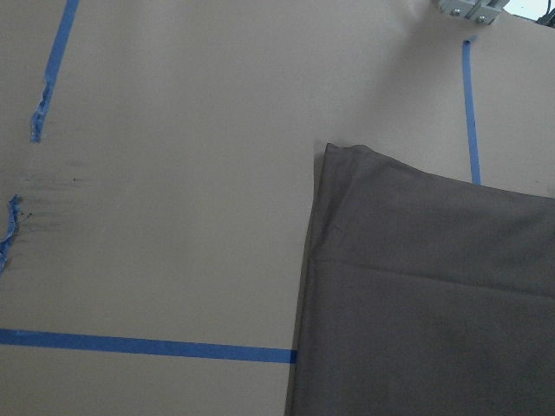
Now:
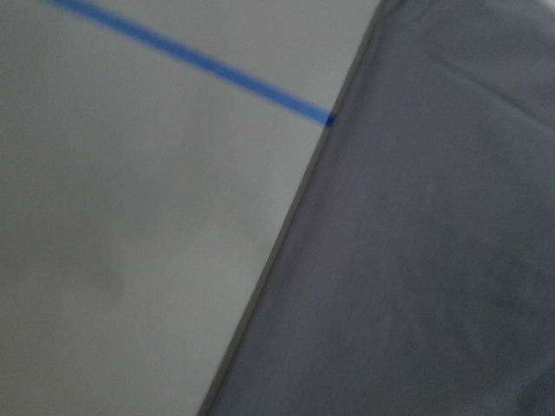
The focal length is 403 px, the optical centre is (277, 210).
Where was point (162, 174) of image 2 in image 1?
out of view
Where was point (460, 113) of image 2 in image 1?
[398, 307]
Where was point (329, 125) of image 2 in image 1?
[292, 361]
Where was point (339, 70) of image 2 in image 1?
[289, 310]
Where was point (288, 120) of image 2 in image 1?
[259, 372]
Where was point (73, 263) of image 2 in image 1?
out of view
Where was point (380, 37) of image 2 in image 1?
[314, 270]
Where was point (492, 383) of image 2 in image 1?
out of view
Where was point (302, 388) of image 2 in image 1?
out of view
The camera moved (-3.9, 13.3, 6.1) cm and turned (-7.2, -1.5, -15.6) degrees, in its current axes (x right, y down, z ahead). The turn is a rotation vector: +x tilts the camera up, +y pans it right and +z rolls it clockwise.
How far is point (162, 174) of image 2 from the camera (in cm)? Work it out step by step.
Same point in image 1: out of view, so can't triangulate
Depth by eye ≈ 23.2 cm
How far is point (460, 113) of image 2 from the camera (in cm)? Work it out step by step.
Same point in image 1: (398, 307)
Lens distortion: small
Corrected for the turn = (398, 307) rotated by (7.2, 1.5, 15.6) degrees = (383, 285)
Shift in y = 285 − 113 = 172 px
Pixels from centre = 285 − 210 = 75 px
Depth = (focal length × move down − pixels from centre × move ahead) ÷ shift = (403 × 13.3 − 75 × 6.1) ÷ 172 = (5359.9 − 457.5) ÷ 172 = 4902.4 ÷ 172 = 28.5 cm
